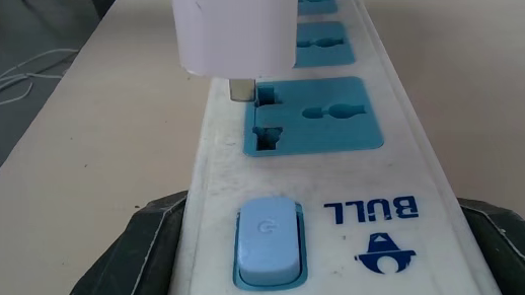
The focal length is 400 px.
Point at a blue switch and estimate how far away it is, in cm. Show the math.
Location: (267, 233)
Edge pixels: (237, 241), (298, 241)
Span in the image = 298 - 237 = 61 px
Physical span ≈ 1.0 cm
Distance from the camera = focal length · physical span / span in the image = 400 · 1.0 / 61 = 6.6 cm
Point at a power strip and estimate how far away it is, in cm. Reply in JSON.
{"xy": [397, 286], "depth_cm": 6.4}
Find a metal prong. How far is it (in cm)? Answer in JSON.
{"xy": [242, 88], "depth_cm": 10.4}
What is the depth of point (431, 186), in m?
0.078
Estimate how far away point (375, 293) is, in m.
0.064
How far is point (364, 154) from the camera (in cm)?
8.6
